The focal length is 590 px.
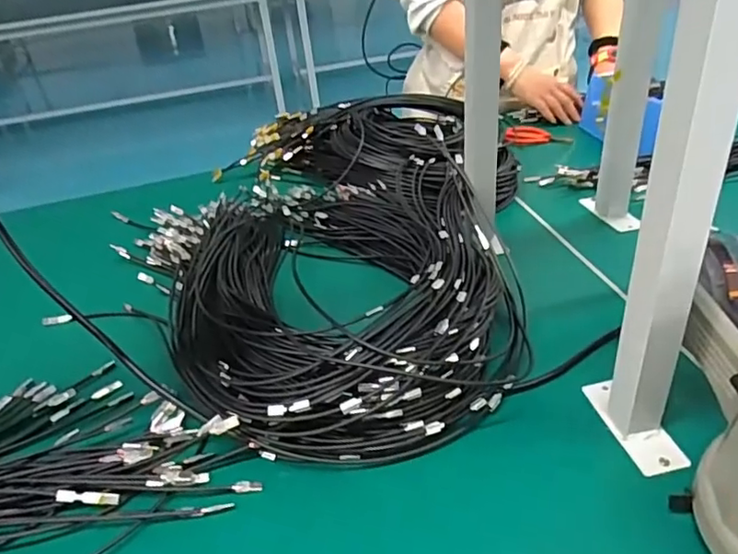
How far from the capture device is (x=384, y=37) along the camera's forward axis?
2322mm

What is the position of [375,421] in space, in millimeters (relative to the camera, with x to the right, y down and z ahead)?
(6, 122, 500)

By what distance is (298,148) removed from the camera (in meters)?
1.02

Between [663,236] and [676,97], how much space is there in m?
0.09

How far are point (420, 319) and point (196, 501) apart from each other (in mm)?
238

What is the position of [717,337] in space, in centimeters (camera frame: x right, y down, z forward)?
(25.6, 4.4, 43.3)

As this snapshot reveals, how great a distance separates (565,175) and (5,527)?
77.6 centimetres

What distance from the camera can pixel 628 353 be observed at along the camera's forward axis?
17.45 inches

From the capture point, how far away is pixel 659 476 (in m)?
0.45

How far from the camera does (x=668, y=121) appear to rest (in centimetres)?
35.2

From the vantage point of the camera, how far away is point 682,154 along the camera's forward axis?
0.35m

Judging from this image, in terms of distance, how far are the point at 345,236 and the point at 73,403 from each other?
38.1 cm

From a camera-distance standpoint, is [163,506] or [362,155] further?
[362,155]

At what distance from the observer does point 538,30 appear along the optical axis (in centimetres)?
111.1

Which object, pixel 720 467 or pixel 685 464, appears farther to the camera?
pixel 685 464

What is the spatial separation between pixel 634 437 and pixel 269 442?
0.30m

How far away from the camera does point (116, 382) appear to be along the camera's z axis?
2.008ft

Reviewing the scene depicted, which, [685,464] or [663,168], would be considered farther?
[685,464]

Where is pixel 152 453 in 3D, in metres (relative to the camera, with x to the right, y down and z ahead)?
(-0.180, 0.147, 0.491)

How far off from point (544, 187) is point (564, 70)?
430mm

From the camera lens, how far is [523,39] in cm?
111.9

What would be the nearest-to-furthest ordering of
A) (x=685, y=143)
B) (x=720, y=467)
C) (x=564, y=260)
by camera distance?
(x=685, y=143)
(x=720, y=467)
(x=564, y=260)

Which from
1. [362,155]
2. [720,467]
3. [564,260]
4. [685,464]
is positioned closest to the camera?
[720,467]
